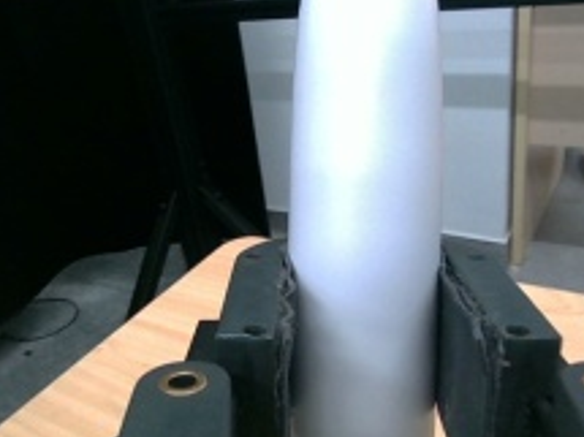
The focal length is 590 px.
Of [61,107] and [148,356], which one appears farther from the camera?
[61,107]

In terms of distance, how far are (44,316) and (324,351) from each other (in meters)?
1.57

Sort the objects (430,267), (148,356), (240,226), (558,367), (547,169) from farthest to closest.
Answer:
(547,169) → (240,226) → (148,356) → (430,267) → (558,367)

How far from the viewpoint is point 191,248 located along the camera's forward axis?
1468mm

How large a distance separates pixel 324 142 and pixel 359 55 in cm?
1.4

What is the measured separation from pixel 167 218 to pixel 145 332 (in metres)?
1.01

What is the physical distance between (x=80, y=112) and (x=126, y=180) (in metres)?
0.22

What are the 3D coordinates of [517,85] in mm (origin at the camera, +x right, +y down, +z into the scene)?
(470, -276, 1228)

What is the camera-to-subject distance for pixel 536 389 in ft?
0.24

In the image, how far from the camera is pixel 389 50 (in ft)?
0.29

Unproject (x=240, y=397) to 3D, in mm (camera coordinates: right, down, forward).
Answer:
(-7, 23, 75)

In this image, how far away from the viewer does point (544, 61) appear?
1.20 meters

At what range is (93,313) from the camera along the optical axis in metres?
1.50

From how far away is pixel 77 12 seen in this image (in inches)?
53.64

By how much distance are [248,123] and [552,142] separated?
0.66 metres

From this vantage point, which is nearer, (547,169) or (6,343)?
(6,343)

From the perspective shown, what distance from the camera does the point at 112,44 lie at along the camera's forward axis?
1431mm

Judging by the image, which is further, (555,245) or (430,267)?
(555,245)

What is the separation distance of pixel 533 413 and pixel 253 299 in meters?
0.04

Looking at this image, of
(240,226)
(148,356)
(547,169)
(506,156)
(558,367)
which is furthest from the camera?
(547,169)

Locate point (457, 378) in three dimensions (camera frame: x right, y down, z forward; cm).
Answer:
(2.4, 2.3, 8.4)

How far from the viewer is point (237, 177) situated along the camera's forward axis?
1.42 metres

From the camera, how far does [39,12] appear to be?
4.224 feet
